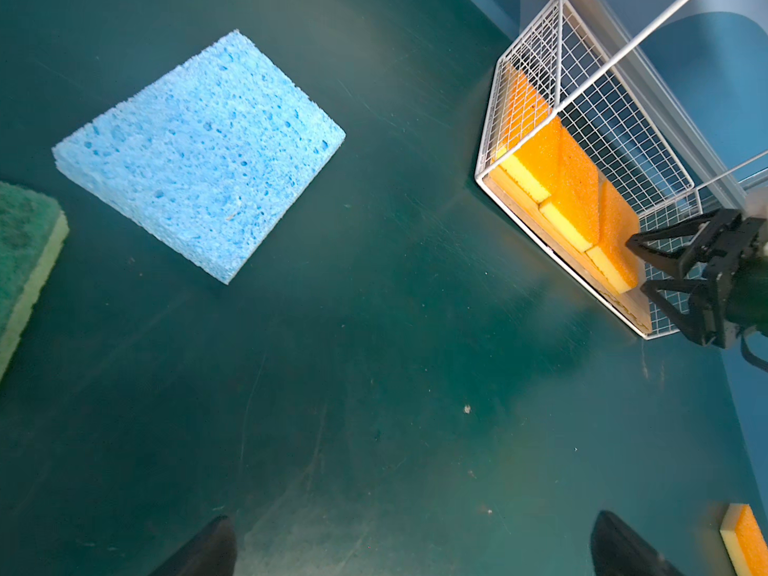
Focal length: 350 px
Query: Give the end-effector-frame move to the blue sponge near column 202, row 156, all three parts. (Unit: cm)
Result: left by 10.0, up by 7.4, forward by 11.5
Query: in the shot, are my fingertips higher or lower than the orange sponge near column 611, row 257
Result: lower
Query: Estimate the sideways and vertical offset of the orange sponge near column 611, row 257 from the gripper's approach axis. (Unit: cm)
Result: right by 20.0, down by 2.9
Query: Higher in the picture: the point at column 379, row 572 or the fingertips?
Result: the fingertips
